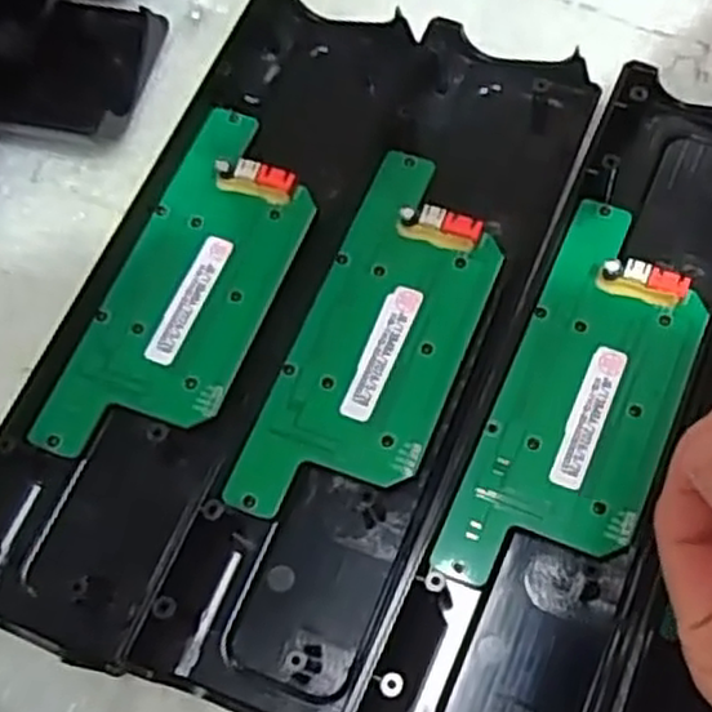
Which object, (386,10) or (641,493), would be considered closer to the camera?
(641,493)

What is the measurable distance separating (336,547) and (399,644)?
0.036 metres

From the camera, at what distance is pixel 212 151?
32.9cm

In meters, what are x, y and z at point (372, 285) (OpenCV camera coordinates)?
(0.006, -0.024, 0.299)

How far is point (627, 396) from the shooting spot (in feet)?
0.882

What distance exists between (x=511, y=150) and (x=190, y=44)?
140mm

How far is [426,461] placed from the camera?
0.276 metres

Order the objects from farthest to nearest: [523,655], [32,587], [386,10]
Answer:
[386,10], [32,587], [523,655]

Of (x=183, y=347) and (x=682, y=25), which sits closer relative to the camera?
(x=183, y=347)

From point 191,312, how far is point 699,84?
0.682ft

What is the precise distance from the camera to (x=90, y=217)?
0.339m

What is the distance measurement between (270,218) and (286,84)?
68 millimetres

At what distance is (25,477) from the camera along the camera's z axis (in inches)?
11.46

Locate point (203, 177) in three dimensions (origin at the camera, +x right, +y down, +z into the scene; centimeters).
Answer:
(-5.4, -6.4, 32.5)

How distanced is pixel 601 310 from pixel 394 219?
79 millimetres

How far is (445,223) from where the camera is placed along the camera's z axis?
29.8 cm

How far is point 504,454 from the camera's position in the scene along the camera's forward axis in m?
0.267

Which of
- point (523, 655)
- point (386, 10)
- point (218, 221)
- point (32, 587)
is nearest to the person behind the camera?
point (523, 655)

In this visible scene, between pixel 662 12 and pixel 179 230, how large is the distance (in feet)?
0.675

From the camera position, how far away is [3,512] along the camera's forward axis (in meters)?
0.287

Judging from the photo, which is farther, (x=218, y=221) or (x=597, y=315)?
(x=218, y=221)

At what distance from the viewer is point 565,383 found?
274 mm

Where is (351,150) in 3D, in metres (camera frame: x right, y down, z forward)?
(-0.001, -0.076, 0.329)
